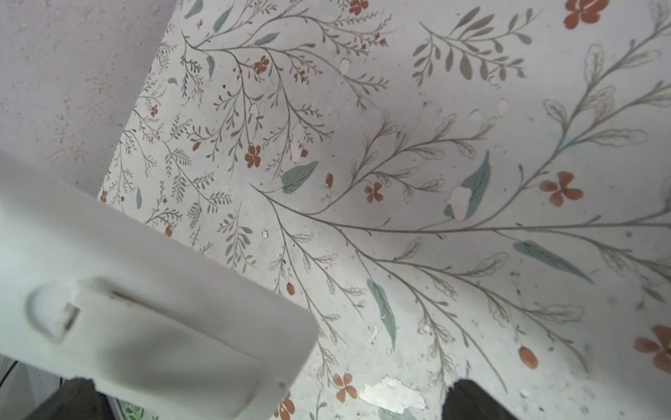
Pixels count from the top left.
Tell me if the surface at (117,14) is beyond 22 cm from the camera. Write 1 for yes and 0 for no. 1
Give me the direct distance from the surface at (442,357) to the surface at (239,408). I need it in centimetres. 11.1 cm
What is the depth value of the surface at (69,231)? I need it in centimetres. 8.4 cm
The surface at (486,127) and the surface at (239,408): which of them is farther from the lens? the surface at (486,127)
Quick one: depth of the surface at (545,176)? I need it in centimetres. 18.2 cm
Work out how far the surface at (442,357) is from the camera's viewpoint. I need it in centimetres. 18.9 cm
